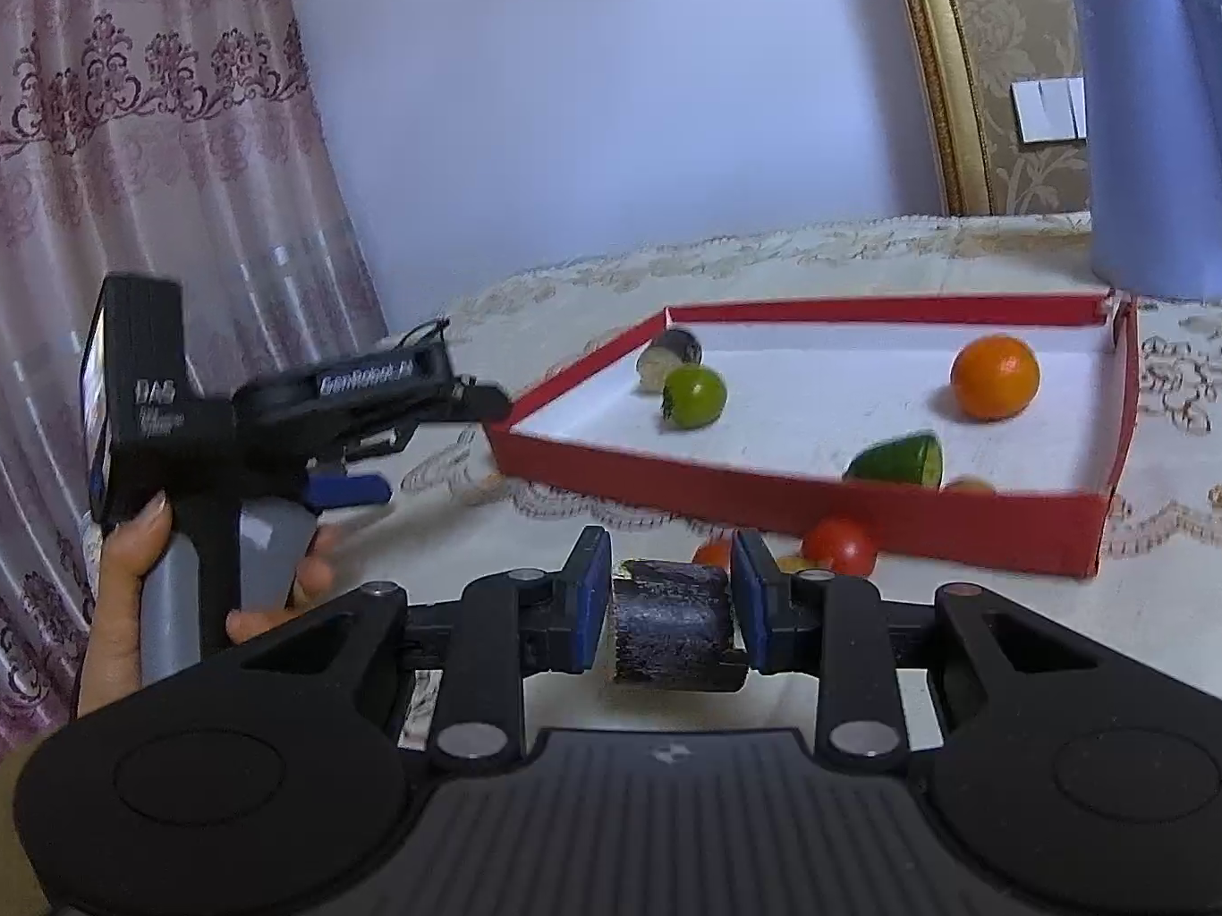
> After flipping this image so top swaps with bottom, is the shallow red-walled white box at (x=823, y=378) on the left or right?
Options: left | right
right
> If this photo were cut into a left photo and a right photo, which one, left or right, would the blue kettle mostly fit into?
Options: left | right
right
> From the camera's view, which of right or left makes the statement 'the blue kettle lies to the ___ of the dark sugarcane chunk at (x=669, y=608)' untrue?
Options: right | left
left
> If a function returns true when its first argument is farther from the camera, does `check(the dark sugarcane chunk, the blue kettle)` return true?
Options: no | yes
no
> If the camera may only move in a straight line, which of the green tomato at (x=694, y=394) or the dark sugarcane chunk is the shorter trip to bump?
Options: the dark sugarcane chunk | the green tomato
the dark sugarcane chunk
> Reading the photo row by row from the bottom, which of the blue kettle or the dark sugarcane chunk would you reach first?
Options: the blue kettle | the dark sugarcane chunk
the dark sugarcane chunk
